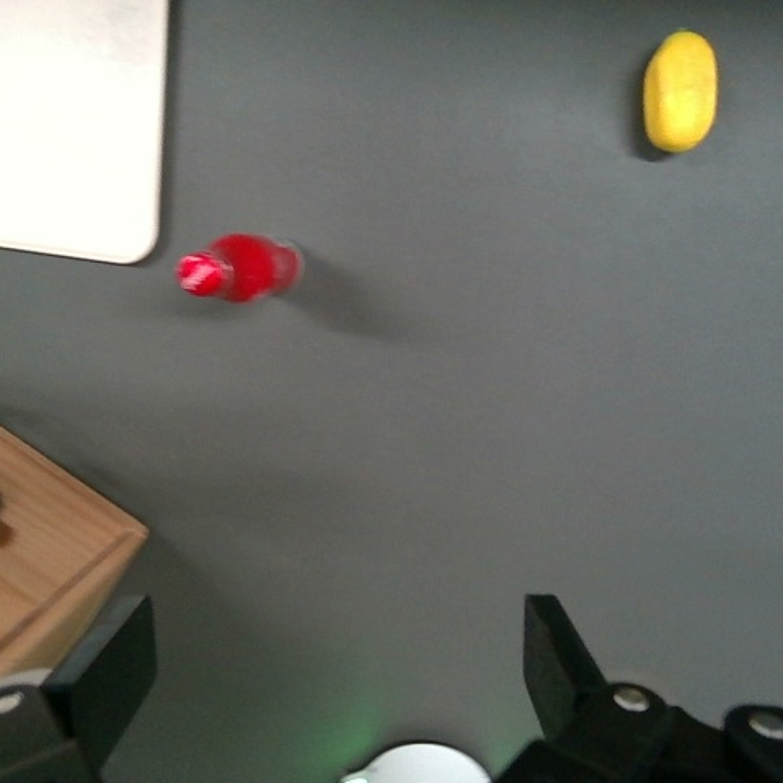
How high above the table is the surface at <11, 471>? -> approx. 0.050 m
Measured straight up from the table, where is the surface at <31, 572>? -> approx. 0.139 m
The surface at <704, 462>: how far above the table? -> approx. 0.000 m
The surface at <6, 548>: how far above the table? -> approx. 0.132 m
